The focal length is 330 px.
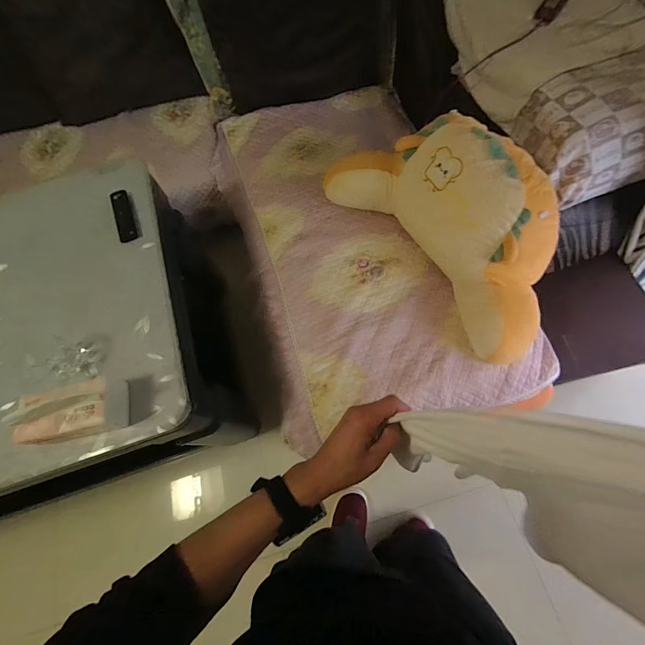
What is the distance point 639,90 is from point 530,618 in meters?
1.54

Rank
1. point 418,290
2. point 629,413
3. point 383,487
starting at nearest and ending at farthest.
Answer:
point 418,290, point 383,487, point 629,413

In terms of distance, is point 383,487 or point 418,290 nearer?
point 418,290

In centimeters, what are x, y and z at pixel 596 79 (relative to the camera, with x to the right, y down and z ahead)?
(72.5, -64.4, 87.6)

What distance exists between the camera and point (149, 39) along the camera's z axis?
1304 mm

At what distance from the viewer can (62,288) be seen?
0.83m

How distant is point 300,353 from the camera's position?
3.111ft

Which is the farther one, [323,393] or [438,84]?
[438,84]

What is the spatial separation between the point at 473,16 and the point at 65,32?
1461 millimetres

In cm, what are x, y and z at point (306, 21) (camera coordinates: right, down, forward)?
(-5.9, -109.1, 119.9)

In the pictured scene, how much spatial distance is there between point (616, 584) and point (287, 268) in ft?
3.08

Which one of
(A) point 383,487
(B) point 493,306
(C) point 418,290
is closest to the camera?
(B) point 493,306

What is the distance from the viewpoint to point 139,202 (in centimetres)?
88.0

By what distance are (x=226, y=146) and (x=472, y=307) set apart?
1130 millimetres

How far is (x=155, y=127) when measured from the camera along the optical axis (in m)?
1.37

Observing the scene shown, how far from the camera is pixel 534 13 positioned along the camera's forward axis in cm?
101.7

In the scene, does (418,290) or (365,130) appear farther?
(365,130)

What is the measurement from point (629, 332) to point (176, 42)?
77.91 inches

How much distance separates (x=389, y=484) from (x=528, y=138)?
120.6 cm

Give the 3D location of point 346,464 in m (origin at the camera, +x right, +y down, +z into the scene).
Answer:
(0.026, 0.154, 0.360)

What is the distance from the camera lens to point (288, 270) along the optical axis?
104.8 centimetres

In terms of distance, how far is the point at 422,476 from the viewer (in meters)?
1.20

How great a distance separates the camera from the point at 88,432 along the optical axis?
0.66 meters
